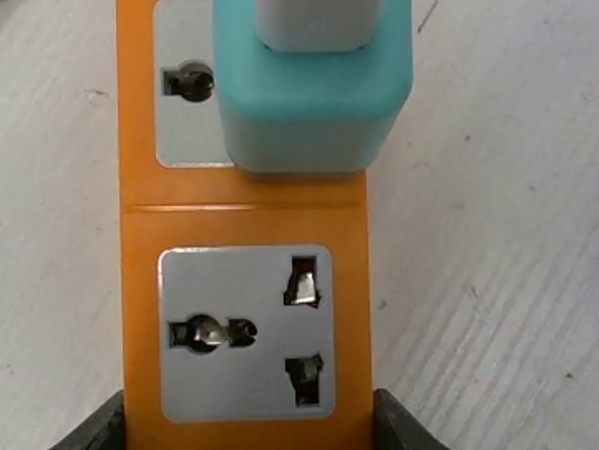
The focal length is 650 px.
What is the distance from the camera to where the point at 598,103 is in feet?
0.53

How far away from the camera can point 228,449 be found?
0.389 feet

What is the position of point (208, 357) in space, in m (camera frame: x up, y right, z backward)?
(-0.025, -0.017, -0.120)

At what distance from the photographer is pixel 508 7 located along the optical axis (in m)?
0.16

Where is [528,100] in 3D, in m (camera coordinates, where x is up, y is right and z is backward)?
(0.030, 0.055, -0.160)

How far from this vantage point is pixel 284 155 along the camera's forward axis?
106 millimetres

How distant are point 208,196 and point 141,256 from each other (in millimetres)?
17

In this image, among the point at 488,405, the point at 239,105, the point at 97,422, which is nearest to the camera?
the point at 239,105

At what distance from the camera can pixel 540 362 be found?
0.503ft

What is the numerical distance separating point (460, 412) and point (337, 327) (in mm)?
50

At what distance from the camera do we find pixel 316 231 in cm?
12.3

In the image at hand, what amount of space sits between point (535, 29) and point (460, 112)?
0.090 ft

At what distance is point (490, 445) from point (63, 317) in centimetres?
10.7

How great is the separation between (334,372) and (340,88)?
0.186ft

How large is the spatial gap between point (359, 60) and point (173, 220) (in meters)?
0.05

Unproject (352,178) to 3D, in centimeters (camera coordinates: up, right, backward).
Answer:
(0.9, 1.0, -12.4)

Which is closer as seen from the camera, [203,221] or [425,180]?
[203,221]

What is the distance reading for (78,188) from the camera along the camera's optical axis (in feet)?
0.51

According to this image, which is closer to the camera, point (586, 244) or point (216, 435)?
point (216, 435)

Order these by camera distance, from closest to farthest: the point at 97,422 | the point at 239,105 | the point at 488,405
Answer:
1. the point at 239,105
2. the point at 97,422
3. the point at 488,405

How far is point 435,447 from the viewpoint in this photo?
10.1 centimetres

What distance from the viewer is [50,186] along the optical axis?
0.16 meters

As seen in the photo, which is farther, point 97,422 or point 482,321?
point 482,321
